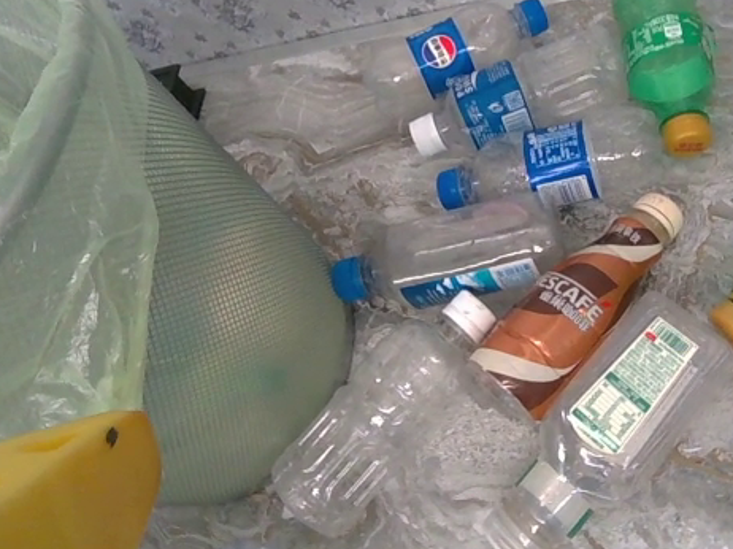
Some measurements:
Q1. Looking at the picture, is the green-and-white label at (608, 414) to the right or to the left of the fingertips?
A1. Right.

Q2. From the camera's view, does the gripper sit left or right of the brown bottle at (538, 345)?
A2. Left.

